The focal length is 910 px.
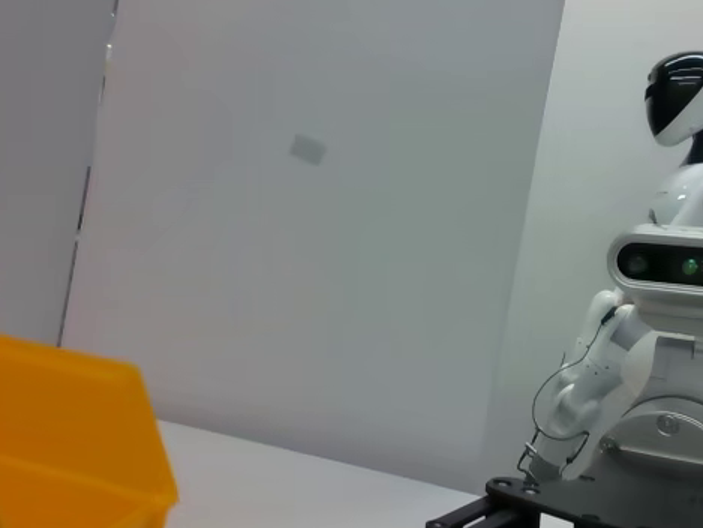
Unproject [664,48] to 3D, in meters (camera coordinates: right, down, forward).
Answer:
(0.808, -0.556, 2.336)

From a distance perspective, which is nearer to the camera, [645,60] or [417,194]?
[417,194]

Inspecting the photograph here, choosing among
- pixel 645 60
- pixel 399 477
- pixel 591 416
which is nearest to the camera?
pixel 399 477

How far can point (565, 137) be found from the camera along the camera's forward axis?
244.0 centimetres

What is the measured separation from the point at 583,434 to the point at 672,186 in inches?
21.99

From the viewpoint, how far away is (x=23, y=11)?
74.1 cm

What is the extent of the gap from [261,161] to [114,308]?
196 mm

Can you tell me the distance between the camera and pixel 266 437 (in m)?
0.84

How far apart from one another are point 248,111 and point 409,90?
14.9 cm

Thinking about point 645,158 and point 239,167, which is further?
point 645,158

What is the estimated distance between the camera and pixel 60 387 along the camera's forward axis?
48.0cm

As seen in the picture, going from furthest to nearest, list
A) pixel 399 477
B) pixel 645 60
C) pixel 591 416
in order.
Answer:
pixel 645 60
pixel 591 416
pixel 399 477

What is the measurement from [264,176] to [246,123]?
50 millimetres

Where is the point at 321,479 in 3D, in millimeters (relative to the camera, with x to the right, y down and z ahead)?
(-24, 172, 737)

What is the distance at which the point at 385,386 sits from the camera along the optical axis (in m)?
0.82

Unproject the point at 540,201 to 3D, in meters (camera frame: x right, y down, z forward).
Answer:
(0.514, -0.170, 2.470)

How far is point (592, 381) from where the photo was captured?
1.86 metres

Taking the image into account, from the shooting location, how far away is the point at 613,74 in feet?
7.83

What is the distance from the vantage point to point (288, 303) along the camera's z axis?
0.83 meters

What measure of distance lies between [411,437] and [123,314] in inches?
11.40

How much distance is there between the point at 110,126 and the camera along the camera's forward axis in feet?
2.80

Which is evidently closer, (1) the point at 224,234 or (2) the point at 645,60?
(1) the point at 224,234

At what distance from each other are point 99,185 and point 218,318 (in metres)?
0.17
